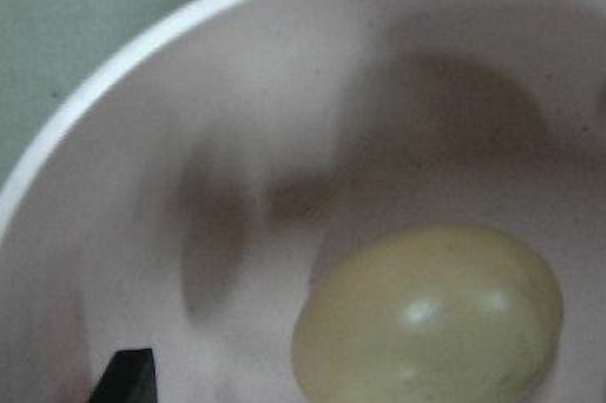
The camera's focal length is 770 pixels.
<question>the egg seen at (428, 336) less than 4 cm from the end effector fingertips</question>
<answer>yes</answer>
